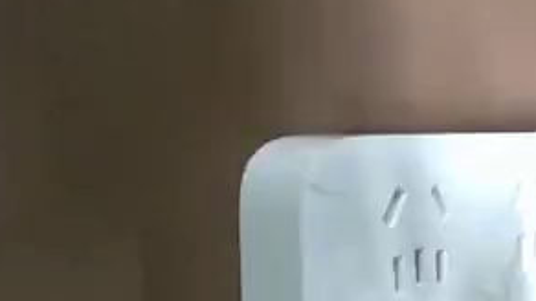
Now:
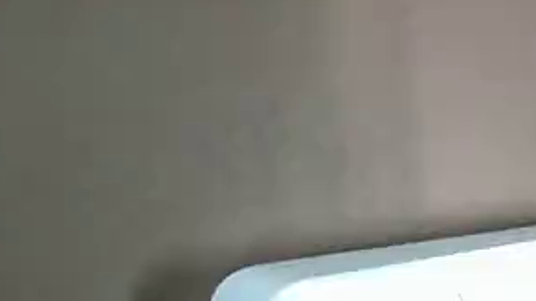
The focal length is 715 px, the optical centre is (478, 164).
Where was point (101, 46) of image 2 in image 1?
out of view
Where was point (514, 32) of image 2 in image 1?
out of view
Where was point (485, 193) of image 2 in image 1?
out of view
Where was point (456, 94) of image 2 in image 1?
out of view
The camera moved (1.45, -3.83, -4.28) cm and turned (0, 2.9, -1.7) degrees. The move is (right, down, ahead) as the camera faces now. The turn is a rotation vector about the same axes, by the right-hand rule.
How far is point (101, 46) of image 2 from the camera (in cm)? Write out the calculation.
Same point in image 1: out of view, so can't triangulate
Depth by eye ≈ 17.6 cm
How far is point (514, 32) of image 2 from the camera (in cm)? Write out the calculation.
Same point in image 1: out of view, so can't triangulate
Depth by eye ≈ 30.3 cm
